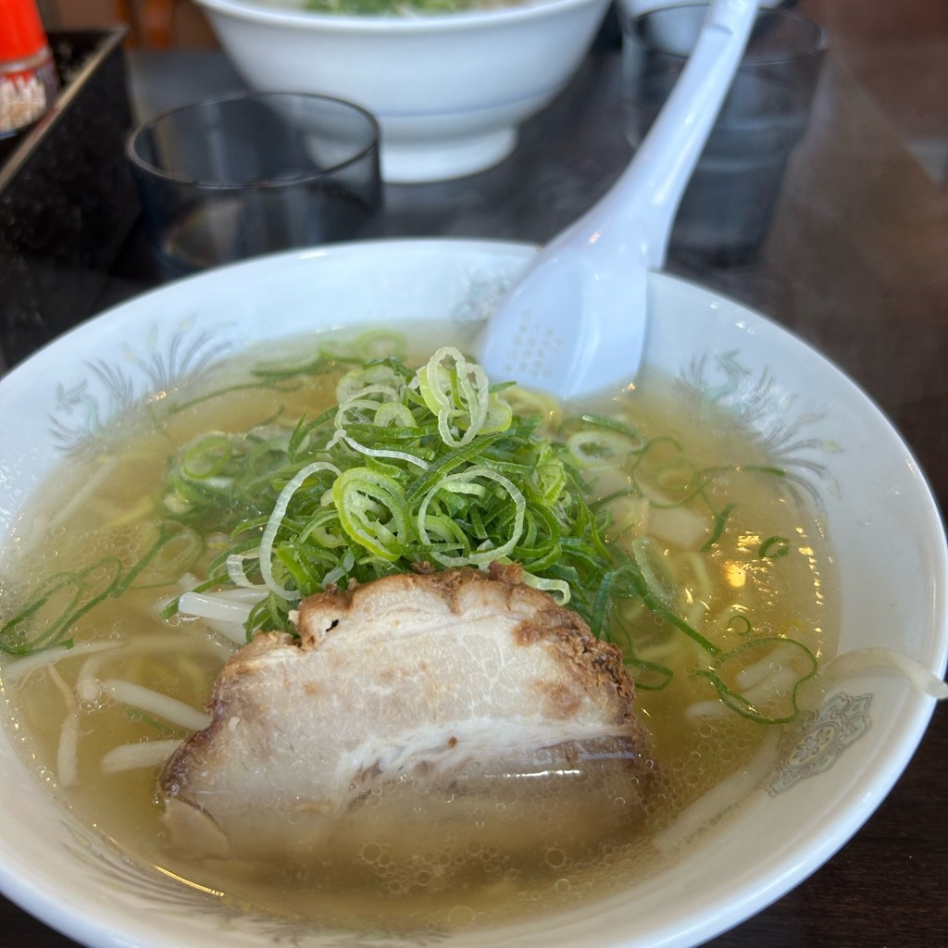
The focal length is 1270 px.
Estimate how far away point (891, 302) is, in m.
0.401
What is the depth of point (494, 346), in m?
0.347
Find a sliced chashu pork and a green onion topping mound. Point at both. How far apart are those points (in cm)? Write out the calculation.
Sliced chashu pork: pixel (406, 717), depth ~ 24.8 cm
Green onion topping mound: pixel (394, 491), depth ~ 26.8 cm
Offset across the image ~ 4.4 cm
Depth offset = 26.8 - 24.8 = 2.0 cm
Distance = sqrt(offset across the image**2 + depth offset**2) = sqrt(4.4**2 + 2.0**2) = 4.8 cm
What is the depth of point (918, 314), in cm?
39.4
